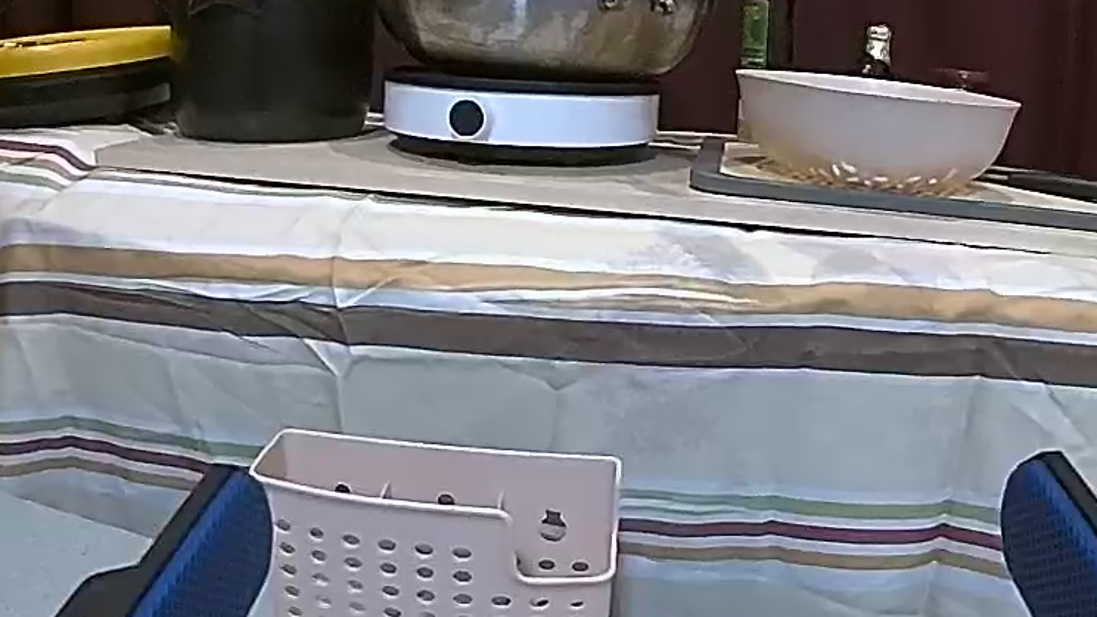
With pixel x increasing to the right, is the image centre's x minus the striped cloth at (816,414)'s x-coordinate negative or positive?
Negative.

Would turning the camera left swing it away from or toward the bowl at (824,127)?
Away from.

